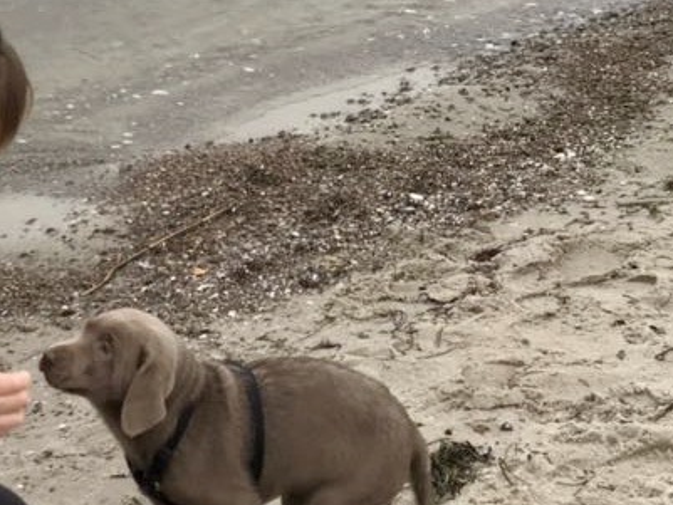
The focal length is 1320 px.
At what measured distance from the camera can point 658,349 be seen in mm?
4859

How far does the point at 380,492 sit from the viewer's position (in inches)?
149

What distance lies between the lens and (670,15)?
360 inches

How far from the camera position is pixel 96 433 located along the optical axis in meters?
4.60

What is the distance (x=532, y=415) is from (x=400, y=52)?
15.7ft

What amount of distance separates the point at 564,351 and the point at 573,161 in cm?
192

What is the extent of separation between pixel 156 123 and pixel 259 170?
56.1 inches

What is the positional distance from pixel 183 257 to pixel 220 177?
0.84 metres

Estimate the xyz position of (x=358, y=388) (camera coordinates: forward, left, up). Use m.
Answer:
(3.89, -0.06, -0.40)

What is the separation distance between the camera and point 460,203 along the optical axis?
20.4 ft

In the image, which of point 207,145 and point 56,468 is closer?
point 56,468

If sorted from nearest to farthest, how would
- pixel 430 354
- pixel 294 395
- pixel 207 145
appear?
pixel 294 395, pixel 430 354, pixel 207 145

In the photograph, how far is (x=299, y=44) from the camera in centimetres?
905

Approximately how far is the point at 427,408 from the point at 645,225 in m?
1.70

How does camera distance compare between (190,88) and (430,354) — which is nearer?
(430,354)

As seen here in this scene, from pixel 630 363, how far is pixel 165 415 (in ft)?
6.28

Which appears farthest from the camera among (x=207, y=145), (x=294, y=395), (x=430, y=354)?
(x=207, y=145)

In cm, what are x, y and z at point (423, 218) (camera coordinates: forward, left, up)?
(609, -39, 15)

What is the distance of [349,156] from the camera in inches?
268

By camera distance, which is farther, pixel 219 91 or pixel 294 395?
pixel 219 91

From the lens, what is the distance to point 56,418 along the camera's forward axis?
4.70m

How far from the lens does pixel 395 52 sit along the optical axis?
8.93m

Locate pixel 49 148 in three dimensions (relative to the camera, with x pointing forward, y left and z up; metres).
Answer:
(7.44, 1.62, 0.59)
